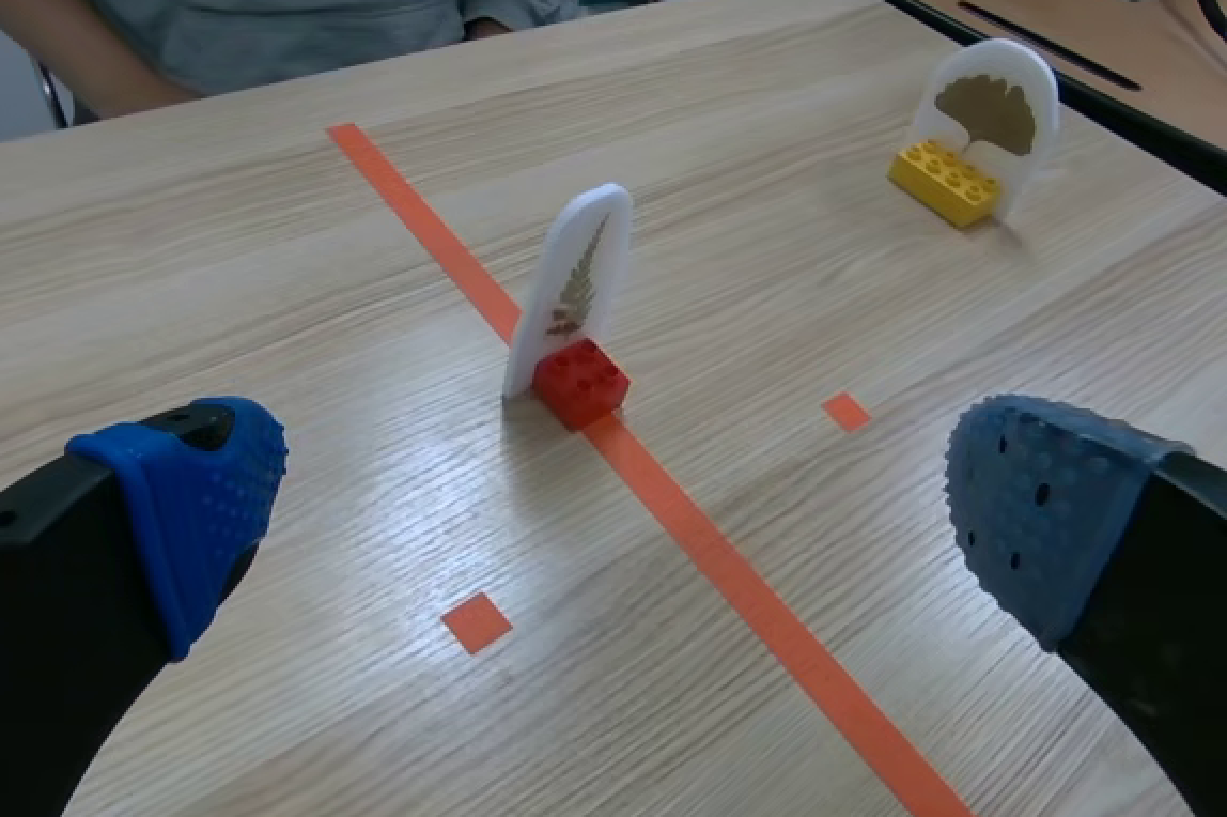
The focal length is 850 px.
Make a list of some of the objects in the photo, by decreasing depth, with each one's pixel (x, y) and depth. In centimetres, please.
1. yellow toy brick: [933, 174]; 52.3 cm
2. red toy brick: [578, 383]; 37.7 cm

